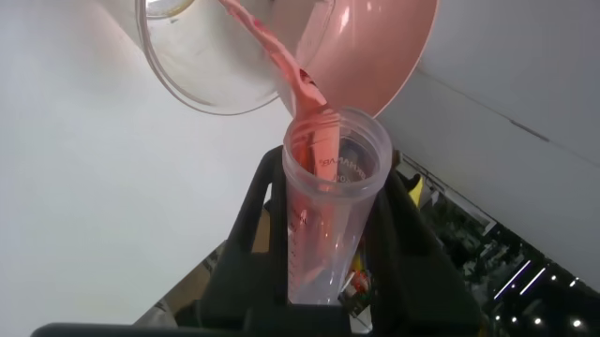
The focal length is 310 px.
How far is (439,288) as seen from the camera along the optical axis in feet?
0.226

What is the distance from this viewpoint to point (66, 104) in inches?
7.14

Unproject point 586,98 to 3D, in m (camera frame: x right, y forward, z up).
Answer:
(0.259, 0.270, 0.065)

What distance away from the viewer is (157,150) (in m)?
0.244

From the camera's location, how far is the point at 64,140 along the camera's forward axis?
0.636ft

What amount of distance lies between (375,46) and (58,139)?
10.12 inches

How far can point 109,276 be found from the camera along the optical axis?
0.300m

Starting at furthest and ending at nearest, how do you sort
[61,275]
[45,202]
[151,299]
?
[151,299] > [61,275] > [45,202]

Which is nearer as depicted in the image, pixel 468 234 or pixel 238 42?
pixel 238 42

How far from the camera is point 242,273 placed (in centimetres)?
7.4

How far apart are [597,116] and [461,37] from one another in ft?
0.471

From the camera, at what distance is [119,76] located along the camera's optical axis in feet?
0.626

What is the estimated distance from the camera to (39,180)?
7.83 inches

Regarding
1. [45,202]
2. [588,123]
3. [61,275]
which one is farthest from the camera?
[588,123]

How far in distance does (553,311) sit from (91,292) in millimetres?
3211

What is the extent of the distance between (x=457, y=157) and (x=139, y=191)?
19.77 inches

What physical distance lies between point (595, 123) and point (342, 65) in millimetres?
240

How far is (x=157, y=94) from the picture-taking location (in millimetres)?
214

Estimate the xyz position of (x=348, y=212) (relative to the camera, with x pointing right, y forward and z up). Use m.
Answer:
(0.016, 0.098, -0.013)

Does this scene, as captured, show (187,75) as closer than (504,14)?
Yes

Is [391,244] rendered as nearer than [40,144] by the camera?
Yes

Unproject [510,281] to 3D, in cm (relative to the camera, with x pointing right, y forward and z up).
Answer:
(170.2, 240.9, -87.7)

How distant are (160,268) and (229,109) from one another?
0.206m
